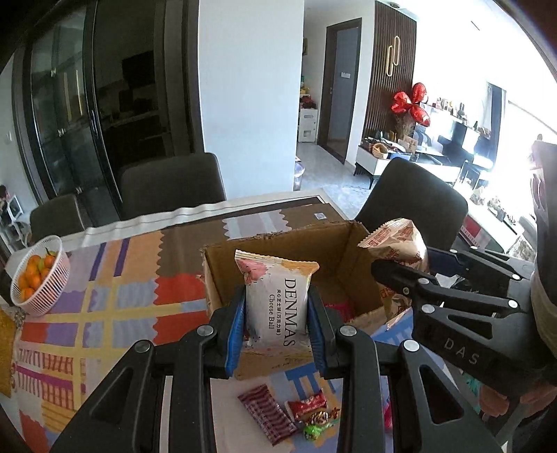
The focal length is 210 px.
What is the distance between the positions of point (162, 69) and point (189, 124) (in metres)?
0.491

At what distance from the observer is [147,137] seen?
8.269 ft

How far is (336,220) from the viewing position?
571 millimetres

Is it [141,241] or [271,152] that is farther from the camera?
[271,152]

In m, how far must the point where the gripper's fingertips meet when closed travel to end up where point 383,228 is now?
0.091

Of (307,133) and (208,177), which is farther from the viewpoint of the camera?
(307,133)

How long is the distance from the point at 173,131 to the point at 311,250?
140.5 cm

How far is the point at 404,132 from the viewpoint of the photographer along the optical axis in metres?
2.080

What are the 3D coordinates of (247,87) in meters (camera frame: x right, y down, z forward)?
(-0.163, -0.864, 1.011)

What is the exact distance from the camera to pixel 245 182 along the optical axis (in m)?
1.439

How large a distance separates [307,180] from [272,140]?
1129 millimetres

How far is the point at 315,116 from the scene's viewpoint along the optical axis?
311.5 centimetres

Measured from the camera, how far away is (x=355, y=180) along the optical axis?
2433 mm

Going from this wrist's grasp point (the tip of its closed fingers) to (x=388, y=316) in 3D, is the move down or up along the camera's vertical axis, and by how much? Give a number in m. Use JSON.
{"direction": "down", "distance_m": 0.029}

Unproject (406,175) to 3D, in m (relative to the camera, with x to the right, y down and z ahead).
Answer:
(0.484, -0.226, 0.662)

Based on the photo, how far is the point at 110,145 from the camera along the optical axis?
7.671ft

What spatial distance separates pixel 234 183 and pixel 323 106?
2577 mm

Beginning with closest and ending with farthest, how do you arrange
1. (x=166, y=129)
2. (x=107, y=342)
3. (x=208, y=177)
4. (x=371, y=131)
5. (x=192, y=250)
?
(x=107, y=342) < (x=192, y=250) < (x=208, y=177) < (x=166, y=129) < (x=371, y=131)

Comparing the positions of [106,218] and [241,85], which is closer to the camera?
[241,85]

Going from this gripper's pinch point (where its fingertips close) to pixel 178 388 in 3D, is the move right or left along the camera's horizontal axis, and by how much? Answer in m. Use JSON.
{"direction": "left", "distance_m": 0.028}

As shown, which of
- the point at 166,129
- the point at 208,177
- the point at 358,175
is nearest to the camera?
the point at 208,177

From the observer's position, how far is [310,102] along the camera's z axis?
3060 mm

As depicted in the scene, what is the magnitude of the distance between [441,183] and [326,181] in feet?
6.101

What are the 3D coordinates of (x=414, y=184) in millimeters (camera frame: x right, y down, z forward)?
(498, -190, 639)

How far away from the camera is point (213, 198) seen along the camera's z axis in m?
0.700

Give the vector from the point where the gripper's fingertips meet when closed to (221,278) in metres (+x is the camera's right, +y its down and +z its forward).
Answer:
(-0.081, 0.029, 0.182)
